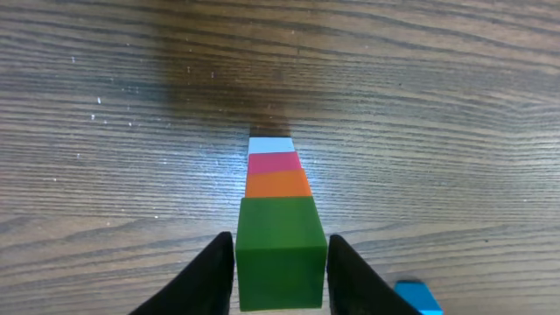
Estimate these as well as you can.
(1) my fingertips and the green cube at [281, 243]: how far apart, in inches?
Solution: 0.7
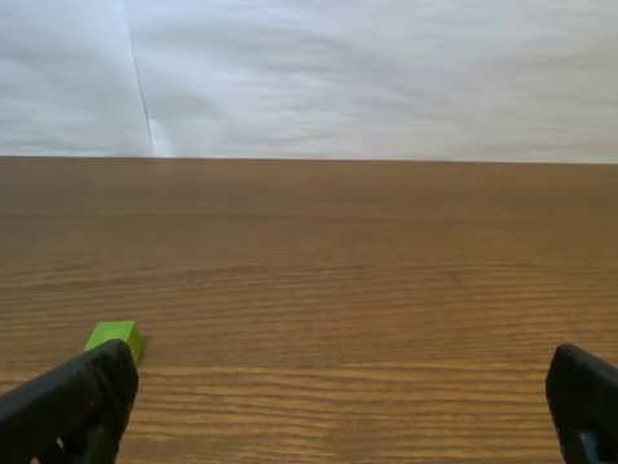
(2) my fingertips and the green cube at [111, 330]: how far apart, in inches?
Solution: 10.5
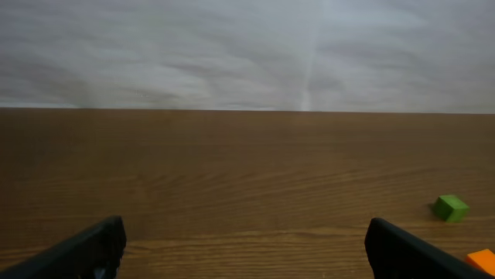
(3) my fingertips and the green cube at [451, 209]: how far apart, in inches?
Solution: 15.4
